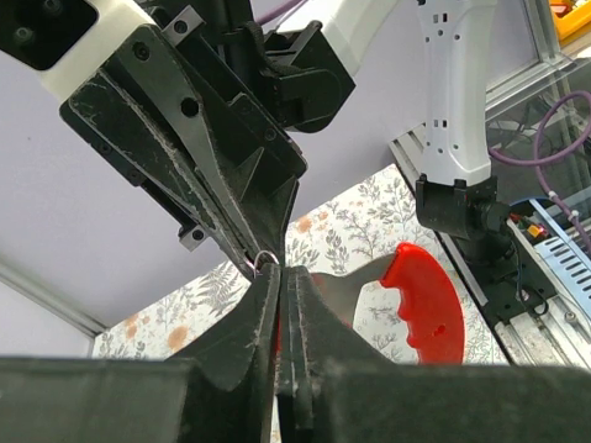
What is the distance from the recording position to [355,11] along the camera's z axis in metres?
0.358

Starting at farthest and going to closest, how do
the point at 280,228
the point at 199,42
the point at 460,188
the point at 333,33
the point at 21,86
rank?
1. the point at 21,86
2. the point at 460,188
3. the point at 333,33
4. the point at 199,42
5. the point at 280,228

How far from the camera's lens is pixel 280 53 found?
1.120 ft

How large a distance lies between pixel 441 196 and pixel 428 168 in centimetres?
3.5

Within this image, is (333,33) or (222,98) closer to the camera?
(222,98)

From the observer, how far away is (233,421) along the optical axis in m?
0.046

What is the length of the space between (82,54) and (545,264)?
54.8cm

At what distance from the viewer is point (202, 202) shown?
185mm

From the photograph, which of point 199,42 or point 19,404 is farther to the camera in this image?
point 199,42

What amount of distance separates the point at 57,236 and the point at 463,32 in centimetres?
77.3

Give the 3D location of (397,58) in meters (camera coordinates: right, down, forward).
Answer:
(0.169, -0.268, 0.786)

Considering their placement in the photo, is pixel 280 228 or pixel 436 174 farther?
pixel 436 174

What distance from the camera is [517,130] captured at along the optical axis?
0.745 metres

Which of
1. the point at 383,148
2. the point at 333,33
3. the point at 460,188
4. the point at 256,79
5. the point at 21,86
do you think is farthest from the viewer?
the point at 383,148

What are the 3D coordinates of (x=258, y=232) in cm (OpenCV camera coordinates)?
(-1.4, 0.4, 17.8)

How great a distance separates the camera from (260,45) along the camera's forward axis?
0.309 meters

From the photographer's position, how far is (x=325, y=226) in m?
0.828

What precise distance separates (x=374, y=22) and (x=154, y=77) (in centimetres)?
23.1

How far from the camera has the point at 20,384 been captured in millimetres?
32

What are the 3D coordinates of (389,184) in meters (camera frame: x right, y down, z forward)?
(0.157, -0.062, 0.805)

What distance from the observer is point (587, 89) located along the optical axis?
70.5 cm

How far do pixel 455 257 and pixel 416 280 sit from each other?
18.40 inches

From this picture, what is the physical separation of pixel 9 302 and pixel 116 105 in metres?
0.858
